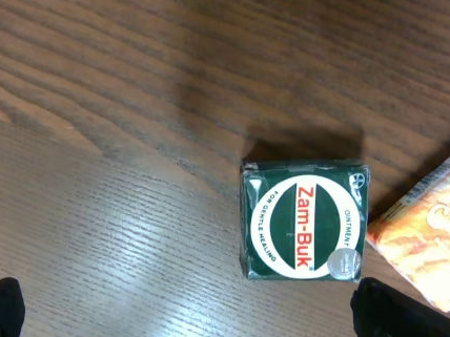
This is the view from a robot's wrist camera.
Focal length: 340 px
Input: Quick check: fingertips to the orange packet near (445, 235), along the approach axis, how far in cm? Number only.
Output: 6.6
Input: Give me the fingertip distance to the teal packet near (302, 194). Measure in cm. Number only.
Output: 10.2
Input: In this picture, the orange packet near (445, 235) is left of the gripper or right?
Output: right
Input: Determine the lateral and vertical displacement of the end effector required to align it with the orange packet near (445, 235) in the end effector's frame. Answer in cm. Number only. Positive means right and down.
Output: (12.9, 2.6)
